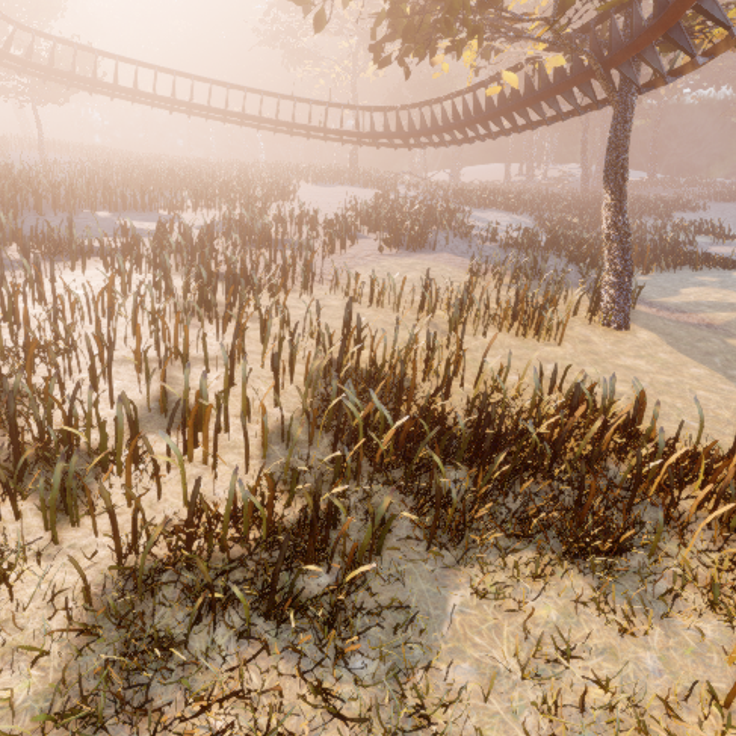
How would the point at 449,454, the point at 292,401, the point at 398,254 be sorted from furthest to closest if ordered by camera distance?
the point at 398,254, the point at 292,401, the point at 449,454

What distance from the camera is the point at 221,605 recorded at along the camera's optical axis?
470 cm

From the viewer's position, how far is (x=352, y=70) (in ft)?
137

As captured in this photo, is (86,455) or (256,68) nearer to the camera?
(86,455)

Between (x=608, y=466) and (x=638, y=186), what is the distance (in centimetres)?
7679

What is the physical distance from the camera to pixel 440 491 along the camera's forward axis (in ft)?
18.7

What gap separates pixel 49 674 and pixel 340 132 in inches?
1059

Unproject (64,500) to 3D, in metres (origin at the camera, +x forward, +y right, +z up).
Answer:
(5.45, -3.48, -1.50)

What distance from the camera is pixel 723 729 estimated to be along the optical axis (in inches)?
187

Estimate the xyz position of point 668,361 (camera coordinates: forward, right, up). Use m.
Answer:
(12.42, 7.42, 0.20)

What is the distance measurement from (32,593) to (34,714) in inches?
46.8

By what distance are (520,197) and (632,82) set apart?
104 feet

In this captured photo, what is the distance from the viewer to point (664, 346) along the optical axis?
13.4 metres

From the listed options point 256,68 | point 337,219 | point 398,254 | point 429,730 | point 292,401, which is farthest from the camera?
point 256,68

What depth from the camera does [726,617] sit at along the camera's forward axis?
19.1 feet

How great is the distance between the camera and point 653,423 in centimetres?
809

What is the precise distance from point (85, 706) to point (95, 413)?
13.9 feet

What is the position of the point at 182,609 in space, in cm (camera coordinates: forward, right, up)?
(477, -182, -234)

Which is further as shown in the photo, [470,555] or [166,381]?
[166,381]

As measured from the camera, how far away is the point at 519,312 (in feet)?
44.8

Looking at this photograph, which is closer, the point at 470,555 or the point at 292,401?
the point at 470,555

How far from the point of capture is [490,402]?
8.85 metres

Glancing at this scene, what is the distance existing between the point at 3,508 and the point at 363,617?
4.30m
